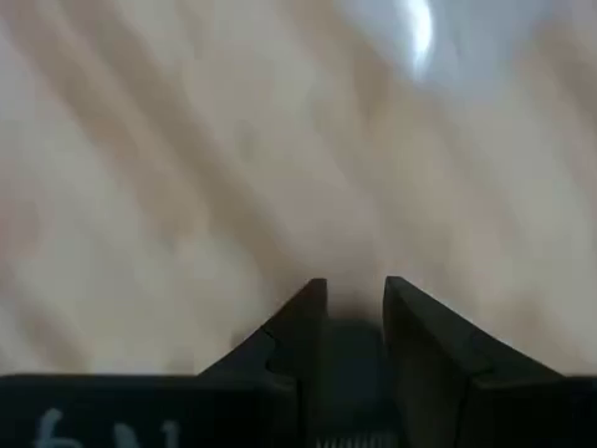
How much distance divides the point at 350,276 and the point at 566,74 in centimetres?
21.3

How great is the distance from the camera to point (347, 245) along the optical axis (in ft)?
1.049

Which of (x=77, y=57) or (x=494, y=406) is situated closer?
(x=494, y=406)

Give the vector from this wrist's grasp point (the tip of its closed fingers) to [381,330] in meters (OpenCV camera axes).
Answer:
(0.053, 0.069, 0.223)

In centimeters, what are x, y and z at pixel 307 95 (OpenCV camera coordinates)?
(0.7, -9.5, 29.9)

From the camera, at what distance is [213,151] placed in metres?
0.318

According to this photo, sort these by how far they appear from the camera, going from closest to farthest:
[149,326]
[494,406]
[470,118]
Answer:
[494,406], [470,118], [149,326]

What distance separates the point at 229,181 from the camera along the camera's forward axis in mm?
321

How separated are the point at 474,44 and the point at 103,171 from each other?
0.976ft

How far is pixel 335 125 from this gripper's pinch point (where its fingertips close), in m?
0.214

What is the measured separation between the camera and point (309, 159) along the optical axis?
0.309m

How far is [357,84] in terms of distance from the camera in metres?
0.293

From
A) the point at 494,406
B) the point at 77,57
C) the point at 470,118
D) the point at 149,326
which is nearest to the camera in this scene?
the point at 494,406

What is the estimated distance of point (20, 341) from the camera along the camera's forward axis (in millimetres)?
382

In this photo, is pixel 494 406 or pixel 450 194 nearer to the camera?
pixel 494 406

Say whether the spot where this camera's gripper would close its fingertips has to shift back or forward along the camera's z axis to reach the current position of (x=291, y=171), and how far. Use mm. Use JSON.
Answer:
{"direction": "forward", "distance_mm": 205}

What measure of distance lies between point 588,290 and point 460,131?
16.1 centimetres

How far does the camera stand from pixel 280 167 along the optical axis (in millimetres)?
314

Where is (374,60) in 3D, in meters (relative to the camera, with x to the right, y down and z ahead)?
(0.055, -0.117, 0.287)

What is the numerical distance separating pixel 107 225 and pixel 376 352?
24.8cm

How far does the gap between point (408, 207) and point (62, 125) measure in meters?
0.281

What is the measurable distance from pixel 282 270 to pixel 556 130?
23.0cm

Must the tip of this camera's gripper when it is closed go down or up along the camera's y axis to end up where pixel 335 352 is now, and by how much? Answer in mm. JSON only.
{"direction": "down", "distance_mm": 90}

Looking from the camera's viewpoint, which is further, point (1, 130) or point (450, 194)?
point (1, 130)

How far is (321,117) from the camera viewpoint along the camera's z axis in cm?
30.1

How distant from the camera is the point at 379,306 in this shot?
328mm

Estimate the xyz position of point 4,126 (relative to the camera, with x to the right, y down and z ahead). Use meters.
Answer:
(-0.238, -0.079, 0.338)
